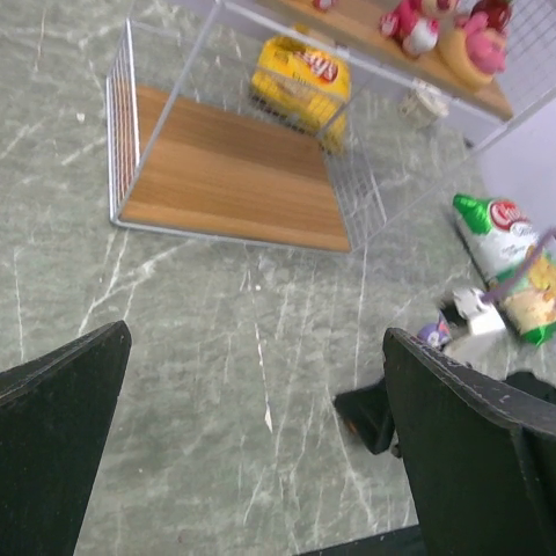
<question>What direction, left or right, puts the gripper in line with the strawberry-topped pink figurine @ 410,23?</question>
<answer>Right</answer>
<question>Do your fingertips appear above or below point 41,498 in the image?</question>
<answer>Above</answer>
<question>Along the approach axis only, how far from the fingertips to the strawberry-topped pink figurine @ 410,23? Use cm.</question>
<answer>27 centimeters</answer>
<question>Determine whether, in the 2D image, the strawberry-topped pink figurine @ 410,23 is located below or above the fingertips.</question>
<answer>Above</answer>
